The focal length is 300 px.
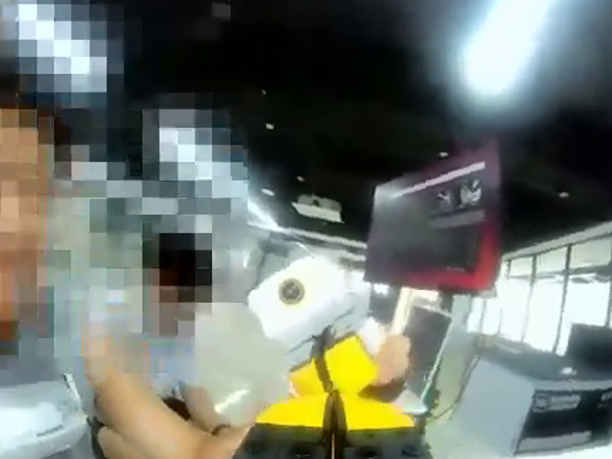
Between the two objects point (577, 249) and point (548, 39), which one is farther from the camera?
point (577, 249)

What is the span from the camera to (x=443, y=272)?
621 millimetres

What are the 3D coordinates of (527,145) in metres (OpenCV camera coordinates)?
(1.797, -0.739, 1.908)

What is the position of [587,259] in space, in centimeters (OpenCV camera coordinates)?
(347.7, 30.5, 248.3)

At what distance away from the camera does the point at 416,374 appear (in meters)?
0.66

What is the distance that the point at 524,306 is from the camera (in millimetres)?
3584

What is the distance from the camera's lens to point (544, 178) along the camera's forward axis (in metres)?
2.15

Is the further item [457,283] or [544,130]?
[544,130]

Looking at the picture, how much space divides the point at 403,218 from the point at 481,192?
0.30 m

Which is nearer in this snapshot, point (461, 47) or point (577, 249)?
point (461, 47)

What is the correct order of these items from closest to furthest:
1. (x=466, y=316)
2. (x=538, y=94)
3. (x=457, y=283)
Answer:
(x=457, y=283)
(x=538, y=94)
(x=466, y=316)

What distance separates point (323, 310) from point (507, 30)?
163.1 cm

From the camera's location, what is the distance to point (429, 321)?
0.72 metres

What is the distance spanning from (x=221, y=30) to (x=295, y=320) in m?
2.25

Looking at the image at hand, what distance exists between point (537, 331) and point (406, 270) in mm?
3983

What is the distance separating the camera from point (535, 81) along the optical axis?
134.1 centimetres

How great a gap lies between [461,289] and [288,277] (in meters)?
0.46

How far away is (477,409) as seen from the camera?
185.7 cm

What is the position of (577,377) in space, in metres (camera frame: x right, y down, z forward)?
(1.918, 1.040, 1.268)

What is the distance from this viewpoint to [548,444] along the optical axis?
115.6cm

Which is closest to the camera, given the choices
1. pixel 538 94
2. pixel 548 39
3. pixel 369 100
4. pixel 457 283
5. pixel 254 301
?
pixel 254 301

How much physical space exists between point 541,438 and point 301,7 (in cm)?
331.3

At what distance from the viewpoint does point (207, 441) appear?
41.1 centimetres
